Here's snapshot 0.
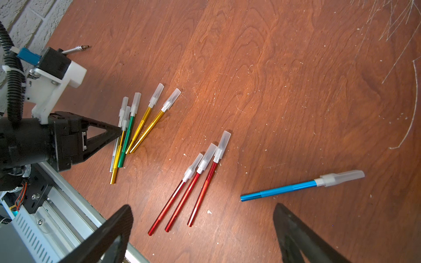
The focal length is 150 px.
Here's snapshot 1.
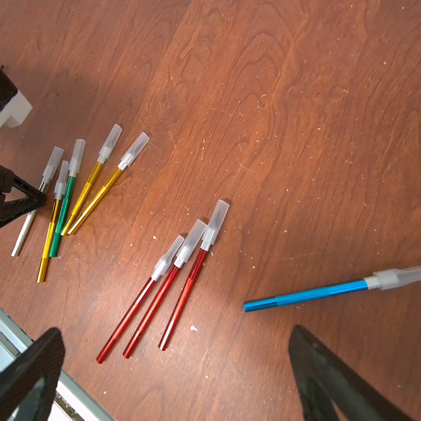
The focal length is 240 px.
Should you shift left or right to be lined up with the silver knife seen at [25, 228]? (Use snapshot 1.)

Left

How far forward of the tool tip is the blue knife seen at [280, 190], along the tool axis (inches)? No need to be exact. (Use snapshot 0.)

About 3 in

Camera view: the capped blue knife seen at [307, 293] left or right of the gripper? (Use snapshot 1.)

Right

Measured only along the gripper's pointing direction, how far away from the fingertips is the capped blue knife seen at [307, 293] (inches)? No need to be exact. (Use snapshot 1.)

About 3 in

